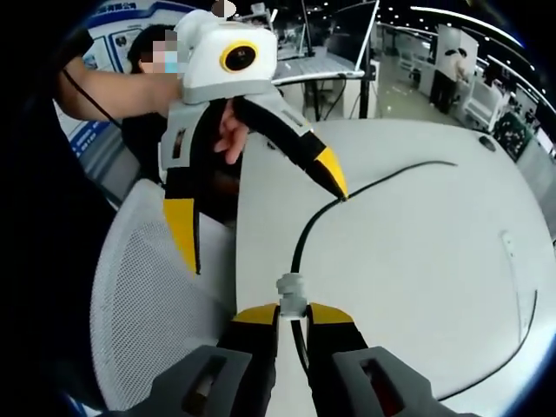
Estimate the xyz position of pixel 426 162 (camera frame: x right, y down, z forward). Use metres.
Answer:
(0.341, -0.130, 0.340)

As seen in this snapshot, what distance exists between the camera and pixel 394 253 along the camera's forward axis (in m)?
0.24

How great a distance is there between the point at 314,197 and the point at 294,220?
0.06 m

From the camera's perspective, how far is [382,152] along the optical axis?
370 mm

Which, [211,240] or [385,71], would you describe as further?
[385,71]

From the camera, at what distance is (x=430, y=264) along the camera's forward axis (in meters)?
0.22

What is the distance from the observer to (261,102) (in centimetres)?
13.5

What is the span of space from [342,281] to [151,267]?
0.883 feet

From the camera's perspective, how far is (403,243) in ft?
0.82

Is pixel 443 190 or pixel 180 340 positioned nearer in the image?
pixel 180 340

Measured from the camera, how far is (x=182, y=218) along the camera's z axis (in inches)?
4.06

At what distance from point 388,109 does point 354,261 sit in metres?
2.60

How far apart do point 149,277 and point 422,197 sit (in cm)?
48.1

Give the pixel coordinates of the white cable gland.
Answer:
[292, 293]

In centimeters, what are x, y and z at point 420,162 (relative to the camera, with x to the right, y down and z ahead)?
(31.8, -12.5, 34.0)

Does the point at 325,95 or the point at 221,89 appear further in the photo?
the point at 325,95

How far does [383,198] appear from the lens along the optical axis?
30.0 cm

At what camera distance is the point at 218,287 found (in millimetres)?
272
